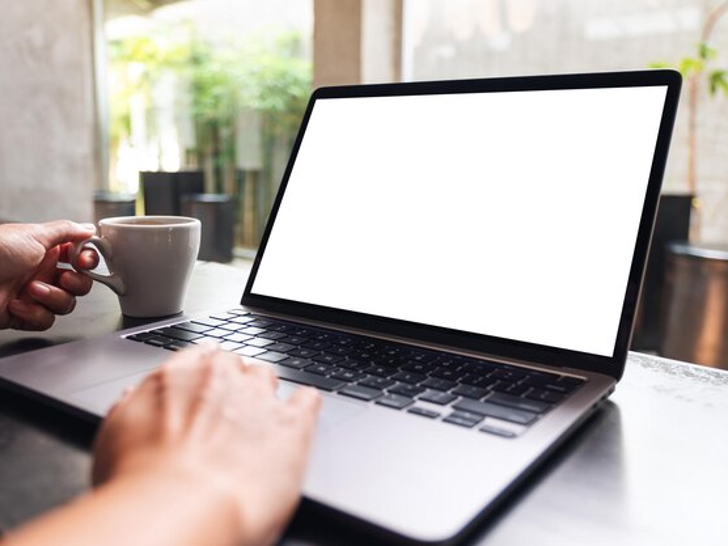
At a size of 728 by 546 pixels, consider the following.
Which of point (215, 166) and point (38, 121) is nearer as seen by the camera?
point (38, 121)

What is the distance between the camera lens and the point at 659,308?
111 inches

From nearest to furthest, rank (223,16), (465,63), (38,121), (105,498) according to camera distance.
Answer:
(105,498) < (38,121) < (465,63) < (223,16)

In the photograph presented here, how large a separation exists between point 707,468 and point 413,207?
348 millimetres

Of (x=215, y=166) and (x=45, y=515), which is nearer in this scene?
(x=45, y=515)

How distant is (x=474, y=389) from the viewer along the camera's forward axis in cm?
49

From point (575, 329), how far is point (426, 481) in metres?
0.24

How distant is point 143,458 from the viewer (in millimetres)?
319

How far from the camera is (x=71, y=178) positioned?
2.86 m

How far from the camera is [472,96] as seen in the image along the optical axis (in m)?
0.67

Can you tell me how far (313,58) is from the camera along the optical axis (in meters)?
3.21

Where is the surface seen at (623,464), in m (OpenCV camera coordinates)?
(0.16, 0.12, 0.43)

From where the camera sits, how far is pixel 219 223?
3.92 metres

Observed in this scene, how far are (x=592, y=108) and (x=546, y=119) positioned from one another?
0.04 m

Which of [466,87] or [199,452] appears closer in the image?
[199,452]

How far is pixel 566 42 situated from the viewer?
9.75 ft

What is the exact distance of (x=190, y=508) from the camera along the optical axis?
29cm

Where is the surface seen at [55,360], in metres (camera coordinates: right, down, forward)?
(-0.25, 0.07, 0.55)

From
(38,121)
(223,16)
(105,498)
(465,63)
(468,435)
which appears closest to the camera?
(105,498)

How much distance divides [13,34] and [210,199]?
1.64 meters

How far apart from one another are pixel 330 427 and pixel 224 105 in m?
4.17

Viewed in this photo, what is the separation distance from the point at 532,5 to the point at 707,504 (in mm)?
2992

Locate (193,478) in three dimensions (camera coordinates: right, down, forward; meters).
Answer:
(-0.08, 0.09, 0.30)
